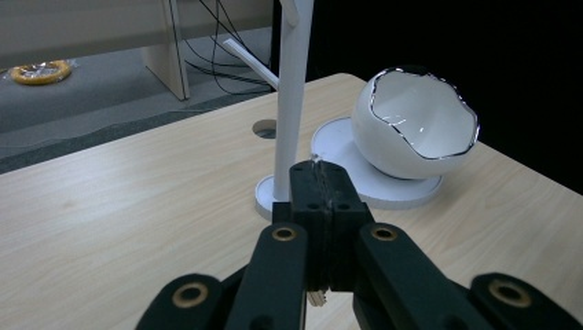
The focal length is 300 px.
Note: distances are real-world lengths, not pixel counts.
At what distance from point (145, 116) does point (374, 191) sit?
140.9cm

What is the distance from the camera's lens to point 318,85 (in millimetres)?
523

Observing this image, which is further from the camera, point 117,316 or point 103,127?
point 103,127

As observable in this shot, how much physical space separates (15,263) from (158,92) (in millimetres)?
1544

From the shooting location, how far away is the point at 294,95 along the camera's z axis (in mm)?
219

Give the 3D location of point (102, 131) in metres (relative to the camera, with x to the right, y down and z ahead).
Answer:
(-0.844, -0.149, 1.330)

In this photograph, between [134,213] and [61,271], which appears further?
[134,213]

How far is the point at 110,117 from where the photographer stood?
141.2cm

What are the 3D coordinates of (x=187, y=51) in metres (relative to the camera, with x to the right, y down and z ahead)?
(-0.647, -0.714, 1.874)

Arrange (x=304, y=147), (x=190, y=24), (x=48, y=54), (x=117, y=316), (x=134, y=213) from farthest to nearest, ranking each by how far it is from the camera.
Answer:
(x=190, y=24)
(x=48, y=54)
(x=304, y=147)
(x=134, y=213)
(x=117, y=316)

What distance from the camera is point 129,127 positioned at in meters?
1.372

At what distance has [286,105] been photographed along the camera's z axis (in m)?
0.225

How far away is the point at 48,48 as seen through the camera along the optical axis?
1.068 meters

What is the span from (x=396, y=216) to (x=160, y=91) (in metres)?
1.620

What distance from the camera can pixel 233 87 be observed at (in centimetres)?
174.7

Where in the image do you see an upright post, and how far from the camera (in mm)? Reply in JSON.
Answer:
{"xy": [293, 88], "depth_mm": 215}

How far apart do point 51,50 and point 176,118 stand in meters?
0.530

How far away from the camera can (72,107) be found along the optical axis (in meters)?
1.440
